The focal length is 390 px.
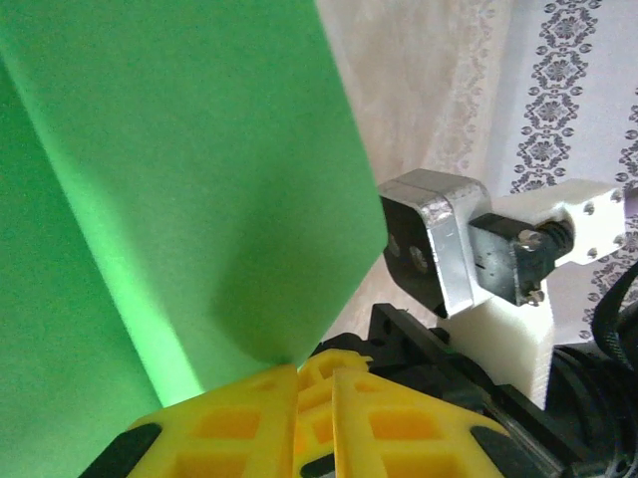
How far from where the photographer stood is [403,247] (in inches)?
5.24

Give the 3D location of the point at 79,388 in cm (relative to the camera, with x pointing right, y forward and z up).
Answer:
(-5.3, 8.8, -3.3)

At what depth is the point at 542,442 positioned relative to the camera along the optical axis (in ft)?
0.37

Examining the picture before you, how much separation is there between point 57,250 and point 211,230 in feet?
0.12

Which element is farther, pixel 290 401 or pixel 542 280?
pixel 542 280

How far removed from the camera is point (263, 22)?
0.07 metres

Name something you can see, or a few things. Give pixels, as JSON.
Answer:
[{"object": "green sheet", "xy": [178, 169]}]

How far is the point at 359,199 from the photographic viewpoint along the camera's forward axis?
0.09 m

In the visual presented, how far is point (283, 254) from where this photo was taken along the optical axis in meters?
0.08

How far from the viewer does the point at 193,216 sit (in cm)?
6.5

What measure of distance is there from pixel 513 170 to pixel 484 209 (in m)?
0.59

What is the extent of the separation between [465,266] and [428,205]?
0.073 ft

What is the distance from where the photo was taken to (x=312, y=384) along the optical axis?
13.9 cm

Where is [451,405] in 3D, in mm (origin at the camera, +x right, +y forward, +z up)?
(25, 71, -30)

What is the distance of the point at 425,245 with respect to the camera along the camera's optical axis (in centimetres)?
11.8

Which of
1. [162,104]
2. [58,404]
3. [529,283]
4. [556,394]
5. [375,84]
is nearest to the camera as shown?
[162,104]

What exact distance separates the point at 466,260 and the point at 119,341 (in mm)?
97
